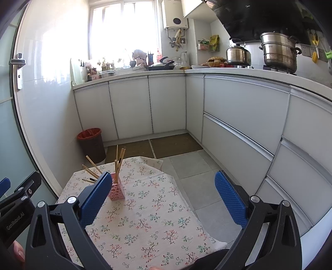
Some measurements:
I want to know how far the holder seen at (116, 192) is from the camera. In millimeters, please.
472
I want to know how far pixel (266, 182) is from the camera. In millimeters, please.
467
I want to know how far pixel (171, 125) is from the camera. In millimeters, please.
1471
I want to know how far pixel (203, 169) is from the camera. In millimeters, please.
1004
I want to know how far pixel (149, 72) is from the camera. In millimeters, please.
1140
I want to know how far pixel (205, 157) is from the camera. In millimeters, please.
1141
